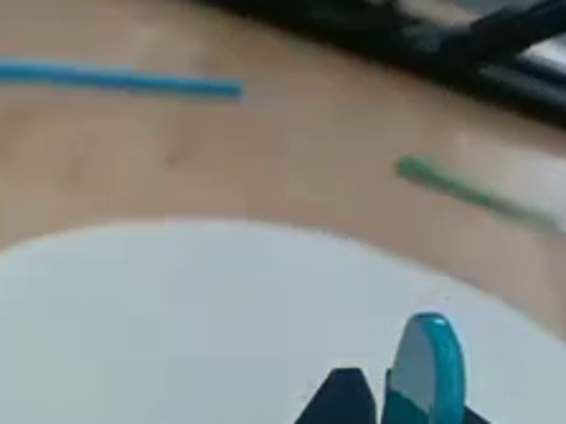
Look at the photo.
Checking: how far is the point at x=250, y=128 from my camera right now? Report lengths in inches. Digits only. Answer: 17.2
Nearer to camera: the point at x=506, y=62, or the point at x=36, y=298? Answer: point at x=36, y=298
distance from camera to the point at x=354, y=260? Report lengths in inches. Digits only. Answer: 14.6
Need to know the nearer one: the point at x=379, y=295 or the point at x=483, y=214. Answer: point at x=379, y=295
